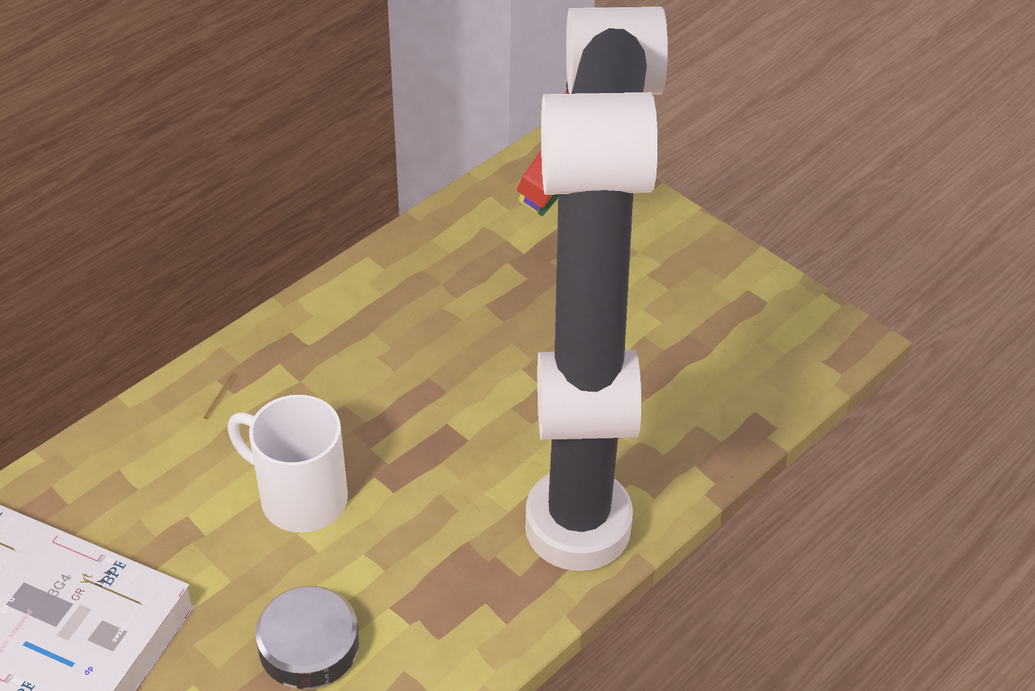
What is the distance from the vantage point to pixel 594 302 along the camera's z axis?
1.194 m

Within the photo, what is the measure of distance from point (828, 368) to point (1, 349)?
944 millimetres

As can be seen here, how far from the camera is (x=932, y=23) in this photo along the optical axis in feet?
10.879

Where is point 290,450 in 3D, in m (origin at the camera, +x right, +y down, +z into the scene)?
(-0.209, 0.097, 1.441)

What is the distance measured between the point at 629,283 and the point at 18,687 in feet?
2.374

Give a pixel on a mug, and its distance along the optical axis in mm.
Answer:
(292, 440), 1432 mm

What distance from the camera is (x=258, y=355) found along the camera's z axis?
1.554 metres

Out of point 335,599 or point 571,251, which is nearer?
point 571,251

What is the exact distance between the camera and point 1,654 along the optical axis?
1.281 metres

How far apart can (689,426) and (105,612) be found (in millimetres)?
565

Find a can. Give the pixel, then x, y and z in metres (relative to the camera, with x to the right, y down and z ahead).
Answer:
(307,637), at (-0.174, 0.242, 1.297)

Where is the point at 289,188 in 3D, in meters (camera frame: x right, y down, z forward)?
(-0.296, -0.205, 2.030)

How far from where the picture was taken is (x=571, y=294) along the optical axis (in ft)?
3.927

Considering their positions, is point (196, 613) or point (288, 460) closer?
point (196, 613)

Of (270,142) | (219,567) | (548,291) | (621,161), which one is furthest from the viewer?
(270,142)

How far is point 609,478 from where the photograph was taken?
133.4 centimetres

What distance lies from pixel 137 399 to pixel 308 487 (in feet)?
0.818

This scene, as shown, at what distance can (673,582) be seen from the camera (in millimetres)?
2352

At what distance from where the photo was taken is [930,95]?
315.0 centimetres
